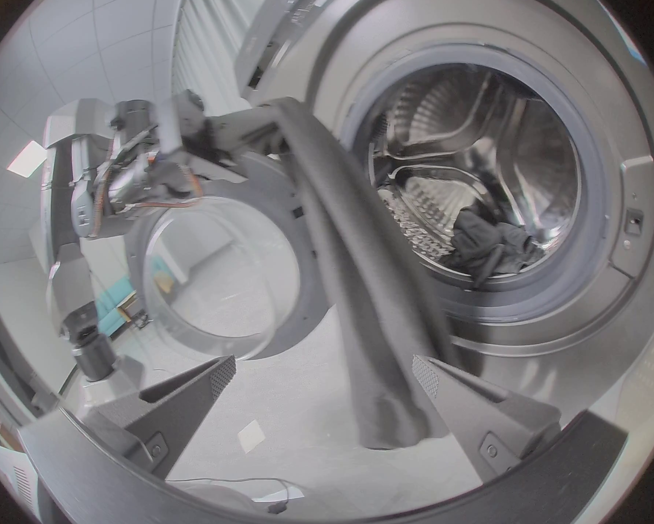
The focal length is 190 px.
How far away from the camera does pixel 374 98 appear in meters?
0.160

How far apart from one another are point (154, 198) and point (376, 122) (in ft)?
0.909

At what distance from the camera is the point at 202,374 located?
0.216 ft

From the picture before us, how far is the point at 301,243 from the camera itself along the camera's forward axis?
31.8 centimetres

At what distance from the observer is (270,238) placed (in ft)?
0.999

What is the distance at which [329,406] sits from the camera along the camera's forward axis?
0.472 metres

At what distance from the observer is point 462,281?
11.02 inches

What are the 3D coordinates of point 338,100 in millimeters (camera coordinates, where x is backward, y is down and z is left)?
(-195, -203, -16)

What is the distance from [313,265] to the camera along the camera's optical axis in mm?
335

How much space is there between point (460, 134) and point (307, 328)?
1.745ft

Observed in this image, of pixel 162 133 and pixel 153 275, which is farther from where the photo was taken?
pixel 153 275

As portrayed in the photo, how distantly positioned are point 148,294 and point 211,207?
0.746 ft

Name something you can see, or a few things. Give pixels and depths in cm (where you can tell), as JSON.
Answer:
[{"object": "door", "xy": [290, 201], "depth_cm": 29.0}, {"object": "long dark garment", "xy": [357, 274]}]

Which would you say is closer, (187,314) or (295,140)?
(295,140)

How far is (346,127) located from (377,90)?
65 millimetres

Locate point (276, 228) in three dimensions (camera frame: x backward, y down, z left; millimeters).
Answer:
(-301, -55, 83)

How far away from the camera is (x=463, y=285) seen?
0.276 meters

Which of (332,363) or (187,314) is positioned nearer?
(187,314)
